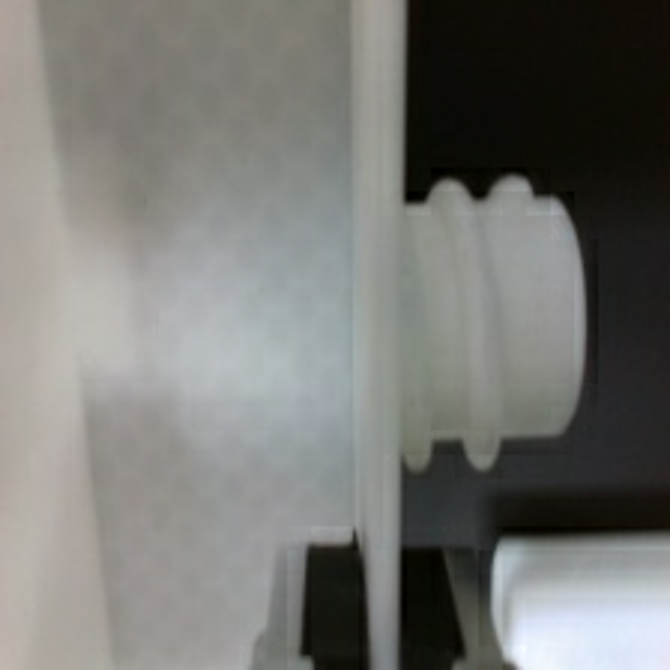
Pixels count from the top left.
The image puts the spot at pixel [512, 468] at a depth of 0.11 m.
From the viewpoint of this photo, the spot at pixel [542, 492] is 0.11 m away.
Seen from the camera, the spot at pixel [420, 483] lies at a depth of 0.11 m.
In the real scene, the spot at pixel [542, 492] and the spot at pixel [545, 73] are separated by 0.05 m, point to point.
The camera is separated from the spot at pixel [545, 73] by 0.09 m.
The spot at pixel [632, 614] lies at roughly 0.10 m from the camera.
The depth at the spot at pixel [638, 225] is 0.10 m.
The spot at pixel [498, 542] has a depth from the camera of 0.11 m.
